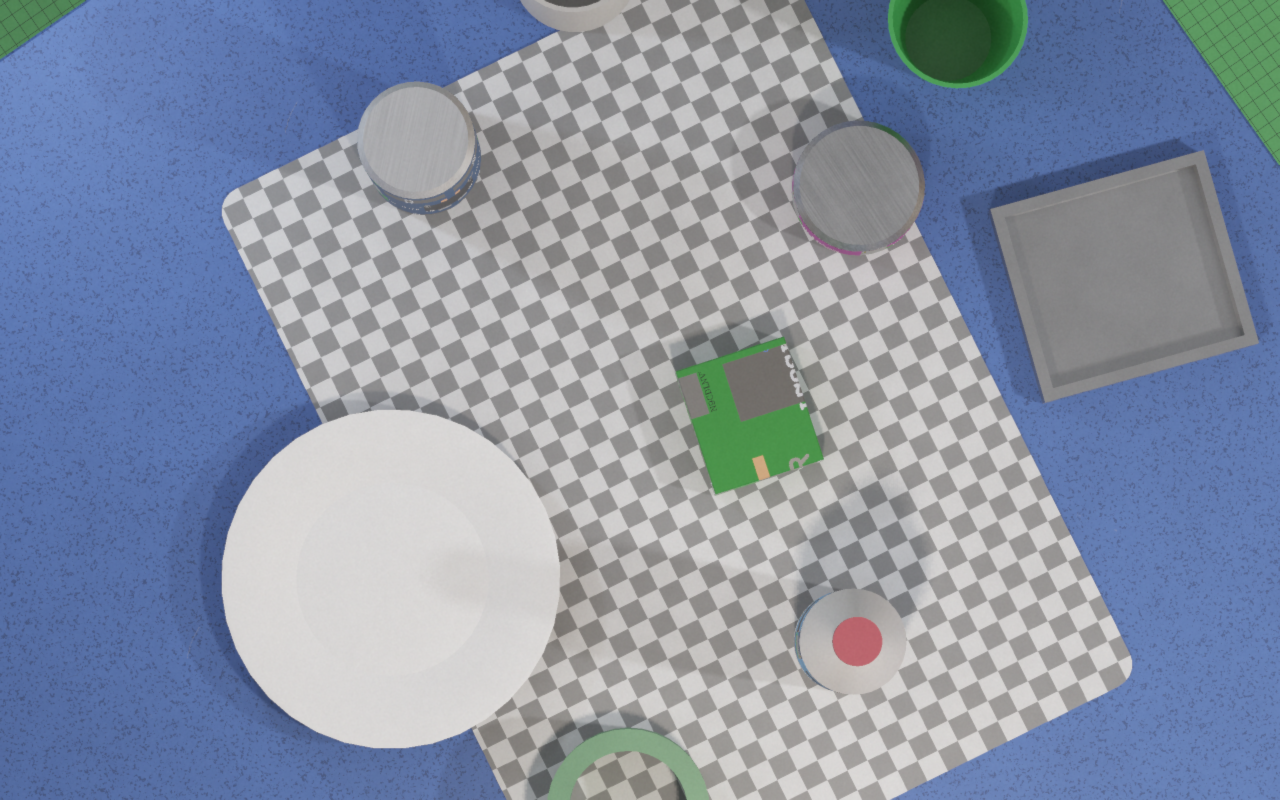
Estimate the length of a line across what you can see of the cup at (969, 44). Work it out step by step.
Actual size ~ 8.6 cm
Endpoints: (893, 44), (1022, 44)
Size in pixels = 1022 - 893 = 129 px
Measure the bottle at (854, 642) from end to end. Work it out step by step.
Actual size ~ 6.9 cm
Endpoints: (794, 642), (906, 642)
Size in pixels = 906 - 794 = 112 px
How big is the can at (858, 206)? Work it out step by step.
Actual size ~ 8.6 cm
Endpoints: (858, 121), (858, 254)
Size in pixels = 254 - 121 = 133 px
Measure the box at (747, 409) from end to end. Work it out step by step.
Actual size ~ 8.3 cm
Endpoints: (729, 354), (769, 477)
Size in pixels = sqrt((769 - 729)**2 + (477 - 354)**2) = 129 px
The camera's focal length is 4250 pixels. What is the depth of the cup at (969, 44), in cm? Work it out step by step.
Distance from the camera = focal length * actual size / size in pixels = 4250 * 8.6 / 129 = 283.3 cm
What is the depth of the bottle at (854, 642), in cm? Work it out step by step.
Distance from the camera = focal length * actual size / size in pixels = 4250 * 6.9 / 112 = 261.8 cm
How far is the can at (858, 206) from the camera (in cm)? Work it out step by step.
Distance from the camera = focal length * actual size / size in pixels = 4250 * 8.6 / 133 = 274.8 cm
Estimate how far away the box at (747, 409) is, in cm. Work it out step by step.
Distance from the camera = focal length * actual size / size in pixels = 4250 * 8.3 / 129 = 273.4 cm
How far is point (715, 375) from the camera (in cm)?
273.5
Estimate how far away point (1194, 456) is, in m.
2.762
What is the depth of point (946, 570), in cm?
275.6
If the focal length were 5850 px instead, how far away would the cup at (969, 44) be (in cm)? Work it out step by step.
Distance from the camera = focal length * actual size / size in pixels = 5850 * 8.6 / 129 = 390.0 cm
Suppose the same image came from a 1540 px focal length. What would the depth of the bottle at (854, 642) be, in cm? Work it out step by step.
Distance from the camera = focal length * actual size / size in pixels = 1540 * 6.9 / 112 = 94.9 cm
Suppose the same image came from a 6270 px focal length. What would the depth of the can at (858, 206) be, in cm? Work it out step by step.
Distance from the camera = focal length * actual size / size in pixels = 6270 * 8.6 / 133 = 405.4 cm
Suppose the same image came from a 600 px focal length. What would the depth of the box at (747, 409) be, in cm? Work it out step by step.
Distance from the camera = focal length * actual size / size in pixels = 600 * 8.3 / 129 = 38.6 cm
